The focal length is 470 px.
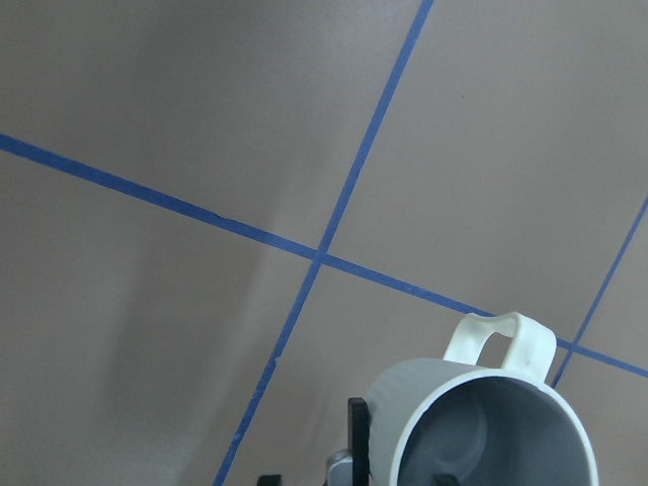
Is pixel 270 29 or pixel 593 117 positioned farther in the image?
pixel 593 117

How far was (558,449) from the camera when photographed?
0.197 metres

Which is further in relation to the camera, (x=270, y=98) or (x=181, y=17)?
(x=270, y=98)

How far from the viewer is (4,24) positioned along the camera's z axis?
0.948ft

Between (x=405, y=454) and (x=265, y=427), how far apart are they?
26.3 centimetres

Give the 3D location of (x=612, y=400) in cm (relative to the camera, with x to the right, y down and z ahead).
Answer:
(41.7, 22.4, 68.0)

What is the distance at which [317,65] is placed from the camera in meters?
0.374

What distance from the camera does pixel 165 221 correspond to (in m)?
0.360

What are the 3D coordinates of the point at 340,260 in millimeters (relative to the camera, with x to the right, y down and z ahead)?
(15, 14, 432)

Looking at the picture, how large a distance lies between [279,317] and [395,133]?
0.194 metres

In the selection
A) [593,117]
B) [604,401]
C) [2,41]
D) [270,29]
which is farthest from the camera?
[604,401]

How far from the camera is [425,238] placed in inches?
18.29

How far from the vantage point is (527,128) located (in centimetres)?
47.8

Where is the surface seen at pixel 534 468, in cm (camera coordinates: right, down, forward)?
(9.0, 9.6, 20.3)

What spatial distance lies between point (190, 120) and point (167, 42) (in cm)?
5.5

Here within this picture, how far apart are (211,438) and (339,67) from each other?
0.344 metres

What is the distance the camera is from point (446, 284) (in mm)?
491

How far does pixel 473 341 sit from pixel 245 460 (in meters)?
0.297

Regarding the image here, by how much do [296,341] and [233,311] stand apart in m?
0.070

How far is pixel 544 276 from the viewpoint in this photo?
0.549 m

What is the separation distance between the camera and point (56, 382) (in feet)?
1.180

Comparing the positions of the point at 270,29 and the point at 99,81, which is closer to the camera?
the point at 99,81

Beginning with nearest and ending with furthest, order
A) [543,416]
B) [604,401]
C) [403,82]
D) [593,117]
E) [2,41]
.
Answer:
[543,416] → [2,41] → [403,82] → [593,117] → [604,401]
